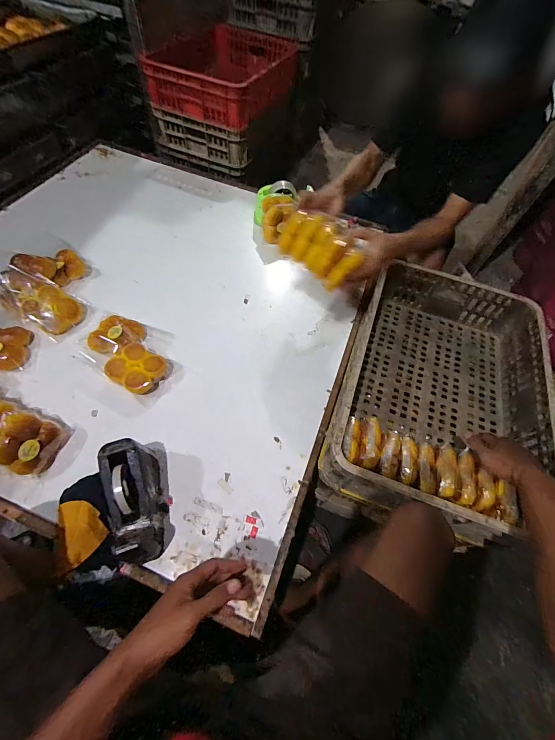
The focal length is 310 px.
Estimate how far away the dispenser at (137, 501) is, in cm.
57.0
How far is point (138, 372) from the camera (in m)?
0.71
